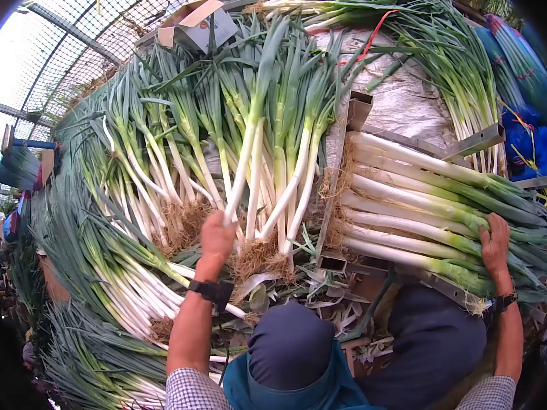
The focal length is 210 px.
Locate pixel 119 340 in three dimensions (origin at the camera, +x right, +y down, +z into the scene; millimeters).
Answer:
(-651, 573, 571)

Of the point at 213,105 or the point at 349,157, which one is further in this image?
the point at 213,105

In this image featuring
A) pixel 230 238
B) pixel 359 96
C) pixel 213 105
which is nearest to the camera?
pixel 359 96

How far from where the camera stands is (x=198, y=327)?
1.010 ft

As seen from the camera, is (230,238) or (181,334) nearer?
(181,334)

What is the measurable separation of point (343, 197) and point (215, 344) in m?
0.739

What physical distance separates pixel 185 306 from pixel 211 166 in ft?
1.622

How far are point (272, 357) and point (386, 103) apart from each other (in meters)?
0.818

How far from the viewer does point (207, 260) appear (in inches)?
15.86

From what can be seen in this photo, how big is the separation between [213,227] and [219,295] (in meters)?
0.146

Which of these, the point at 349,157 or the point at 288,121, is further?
the point at 288,121

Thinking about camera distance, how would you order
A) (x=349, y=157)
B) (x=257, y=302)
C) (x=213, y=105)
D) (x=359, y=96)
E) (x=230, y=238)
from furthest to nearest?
(x=213, y=105), (x=257, y=302), (x=230, y=238), (x=349, y=157), (x=359, y=96)

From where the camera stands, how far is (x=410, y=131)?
1.973 ft

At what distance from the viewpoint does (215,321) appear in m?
0.633

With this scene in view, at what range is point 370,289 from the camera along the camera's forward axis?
598 millimetres

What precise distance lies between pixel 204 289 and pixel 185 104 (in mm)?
631

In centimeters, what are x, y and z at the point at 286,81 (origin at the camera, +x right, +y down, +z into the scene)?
(4.3, -38.8, 57.9)

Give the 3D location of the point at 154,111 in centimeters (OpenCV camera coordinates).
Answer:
(-44.7, -35.9, 64.8)

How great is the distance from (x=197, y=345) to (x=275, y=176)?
0.472 metres

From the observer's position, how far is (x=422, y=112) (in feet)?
1.968

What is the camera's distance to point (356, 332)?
561 mm

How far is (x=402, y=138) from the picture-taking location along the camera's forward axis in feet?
1.416

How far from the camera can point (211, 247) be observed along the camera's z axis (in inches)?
16.87
